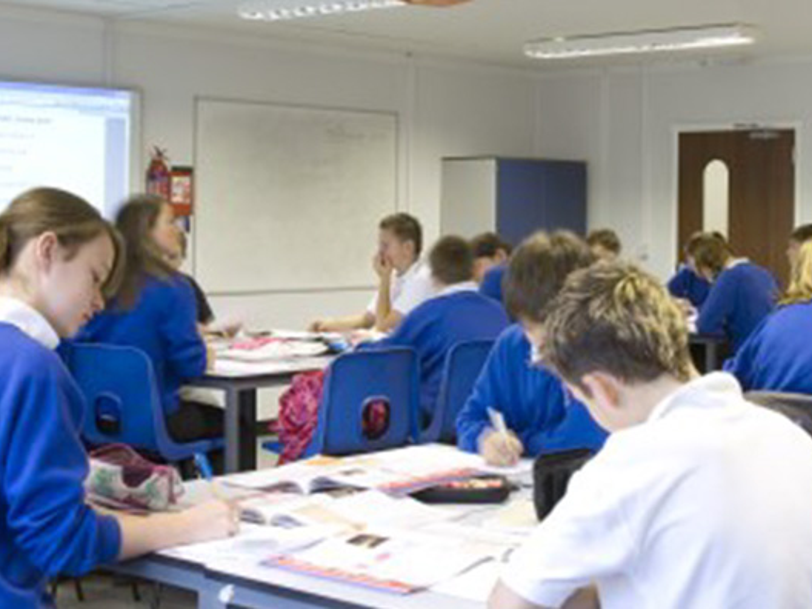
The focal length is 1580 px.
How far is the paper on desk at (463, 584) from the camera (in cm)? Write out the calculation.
Endpoints: (437, 594), (504, 562)
True size ≈ 10.5 cm
Size in pixels = √((504 - 437)² + (594 - 562)²) = 74 px
Depth = focal length · true size / size in pixels = 1580 · 10.5 / 74 = 224.2 cm
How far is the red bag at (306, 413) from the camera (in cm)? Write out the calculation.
Endpoints: (274, 430), (387, 400)
True size ≈ 36.5 cm
Size in pixels = √((387 - 274)² + (430 - 400)²) = 117 px
Depth = focal length · true size / size in pixels = 1580 · 36.5 / 117 = 492.9 cm
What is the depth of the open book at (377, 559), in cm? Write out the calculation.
Endpoints: (261, 562), (486, 562)
True size ≈ 33.8 cm
Size in pixels = 486 - 261 = 225 px
Depth = focal length · true size / size in pixels = 1580 · 33.8 / 225 = 237.4 cm
